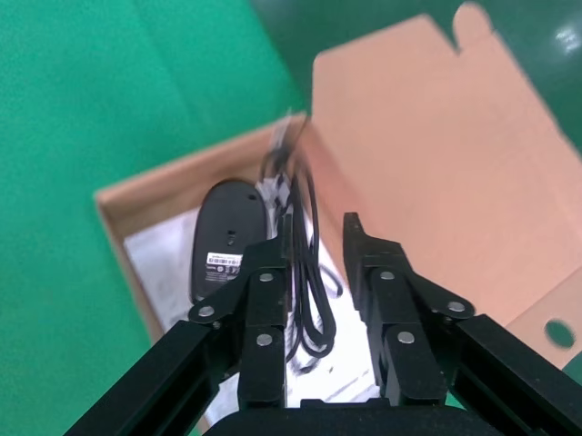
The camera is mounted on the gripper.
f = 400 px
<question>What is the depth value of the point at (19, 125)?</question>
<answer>approx. 0.332 metres</answer>
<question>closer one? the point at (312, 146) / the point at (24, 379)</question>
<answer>the point at (24, 379)</answer>
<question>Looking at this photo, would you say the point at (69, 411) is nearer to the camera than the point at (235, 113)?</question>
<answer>yep</answer>
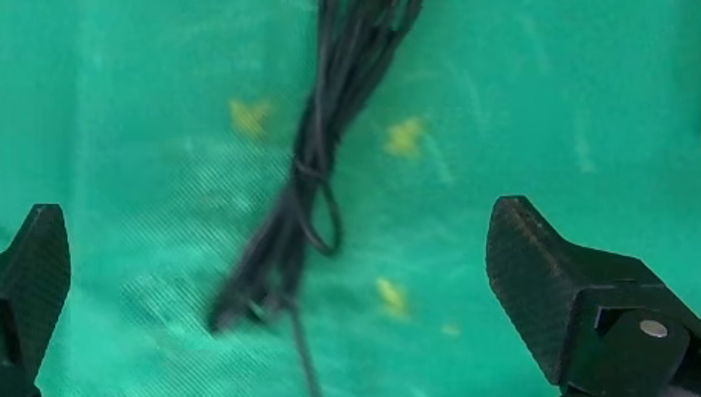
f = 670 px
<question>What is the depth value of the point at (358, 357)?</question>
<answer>approx. 0.255 metres</answer>
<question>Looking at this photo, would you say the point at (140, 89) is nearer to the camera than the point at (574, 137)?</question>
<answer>yep</answer>
